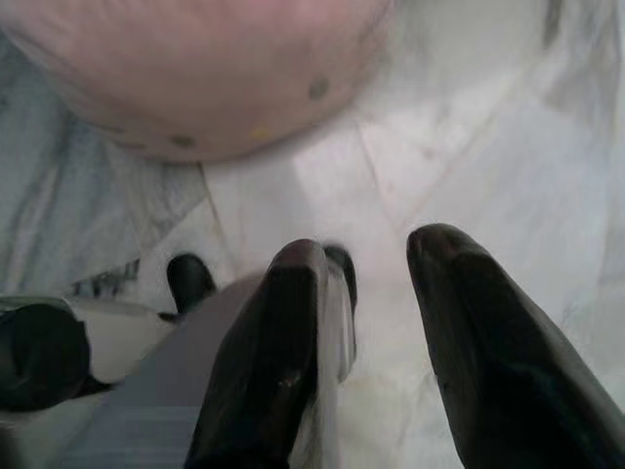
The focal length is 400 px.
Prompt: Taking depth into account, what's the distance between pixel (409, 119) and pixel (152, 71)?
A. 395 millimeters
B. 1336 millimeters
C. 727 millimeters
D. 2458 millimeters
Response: A.

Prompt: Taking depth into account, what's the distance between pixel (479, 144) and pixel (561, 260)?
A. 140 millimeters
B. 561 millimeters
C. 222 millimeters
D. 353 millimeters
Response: C.

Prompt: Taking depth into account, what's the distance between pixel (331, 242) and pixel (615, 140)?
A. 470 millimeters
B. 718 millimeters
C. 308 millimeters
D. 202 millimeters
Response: A.

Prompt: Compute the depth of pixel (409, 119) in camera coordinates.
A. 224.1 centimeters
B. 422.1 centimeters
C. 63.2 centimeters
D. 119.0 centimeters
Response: C.

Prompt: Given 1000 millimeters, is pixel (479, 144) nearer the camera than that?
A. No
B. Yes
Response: B.

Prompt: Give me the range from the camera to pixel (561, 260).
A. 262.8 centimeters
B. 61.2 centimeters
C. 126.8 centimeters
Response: B.

